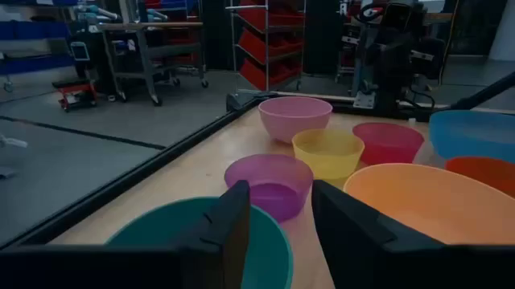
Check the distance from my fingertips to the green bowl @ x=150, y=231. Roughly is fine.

183 mm

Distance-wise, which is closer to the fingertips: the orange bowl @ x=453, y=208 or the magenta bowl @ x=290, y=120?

the orange bowl

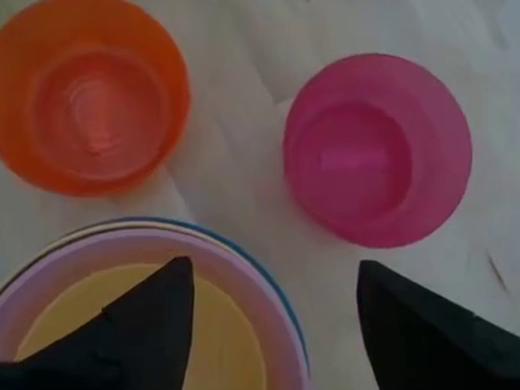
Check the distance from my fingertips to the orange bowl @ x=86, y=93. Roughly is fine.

225 mm

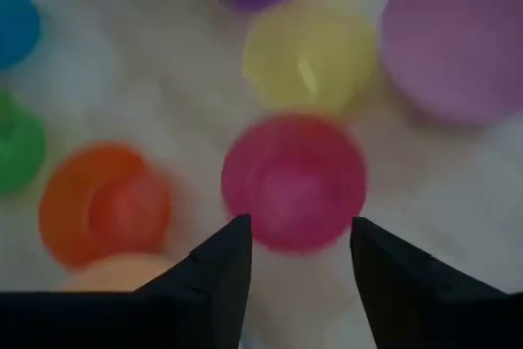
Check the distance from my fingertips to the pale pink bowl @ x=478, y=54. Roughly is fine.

278 mm

